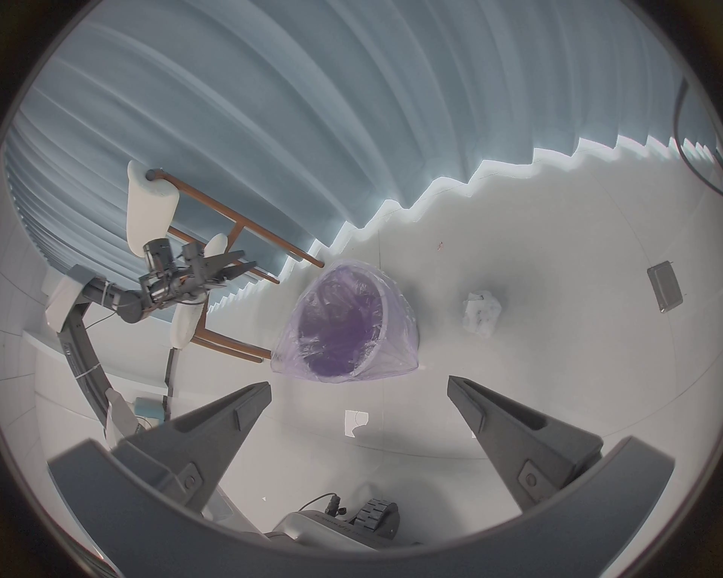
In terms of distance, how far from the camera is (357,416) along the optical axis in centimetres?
50.0

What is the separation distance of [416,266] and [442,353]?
27.0cm

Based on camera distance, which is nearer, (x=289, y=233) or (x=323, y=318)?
(x=323, y=318)

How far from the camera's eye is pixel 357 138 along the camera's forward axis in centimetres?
43.0

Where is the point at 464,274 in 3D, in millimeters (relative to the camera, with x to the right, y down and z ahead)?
(281, -39, 487)

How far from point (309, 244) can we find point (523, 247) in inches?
33.90

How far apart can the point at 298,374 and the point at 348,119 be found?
0.58m

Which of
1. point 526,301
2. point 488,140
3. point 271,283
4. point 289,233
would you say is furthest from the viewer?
point 271,283

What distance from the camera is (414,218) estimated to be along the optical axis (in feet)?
2.18

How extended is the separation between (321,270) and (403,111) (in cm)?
67.1

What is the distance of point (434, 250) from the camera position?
1.869 feet

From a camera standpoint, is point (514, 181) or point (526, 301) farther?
point (514, 181)

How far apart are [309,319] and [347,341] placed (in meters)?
0.10

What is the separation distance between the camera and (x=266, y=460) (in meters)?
0.62

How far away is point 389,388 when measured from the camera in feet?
1.60

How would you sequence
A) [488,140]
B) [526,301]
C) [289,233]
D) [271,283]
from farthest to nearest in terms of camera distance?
[271,283]
[289,233]
[488,140]
[526,301]

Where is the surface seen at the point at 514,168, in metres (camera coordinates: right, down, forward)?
(0.524, -0.412, 0.488)

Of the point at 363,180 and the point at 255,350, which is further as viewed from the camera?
the point at 363,180

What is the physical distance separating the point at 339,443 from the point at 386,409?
0.644 feet

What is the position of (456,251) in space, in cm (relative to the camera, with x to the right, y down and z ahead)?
(27.8, -10.9, 52.5)

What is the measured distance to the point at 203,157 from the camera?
470 millimetres

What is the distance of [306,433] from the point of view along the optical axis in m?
0.57

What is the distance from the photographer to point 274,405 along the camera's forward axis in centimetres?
71.7
